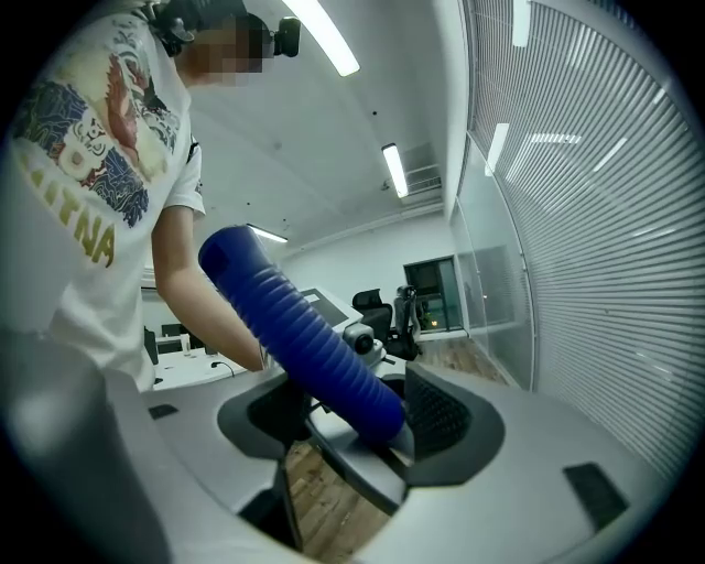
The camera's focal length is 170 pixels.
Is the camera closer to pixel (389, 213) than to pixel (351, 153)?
no
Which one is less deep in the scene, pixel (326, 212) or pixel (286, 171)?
pixel (286, 171)
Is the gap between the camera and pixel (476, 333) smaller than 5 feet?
no
